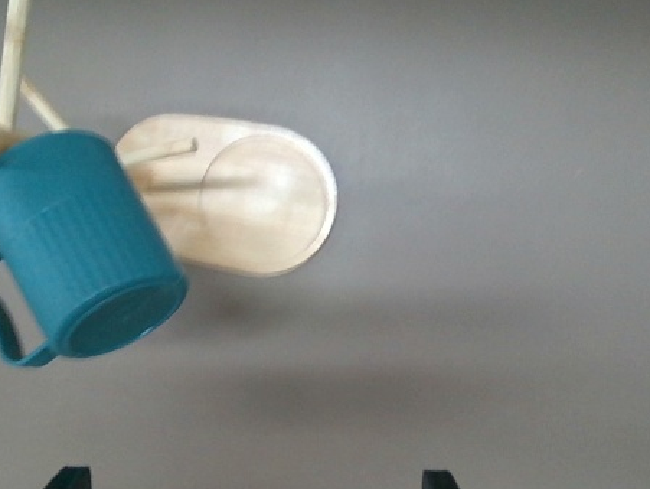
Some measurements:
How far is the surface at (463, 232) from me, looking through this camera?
Estimated at 52.5 centimeters.
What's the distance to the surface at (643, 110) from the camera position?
Roughly 51.8 centimeters.
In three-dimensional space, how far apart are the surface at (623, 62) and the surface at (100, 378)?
I'd say 57.0 centimeters.
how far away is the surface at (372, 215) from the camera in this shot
Looks like 52.5 centimeters.
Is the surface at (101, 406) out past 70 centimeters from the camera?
No
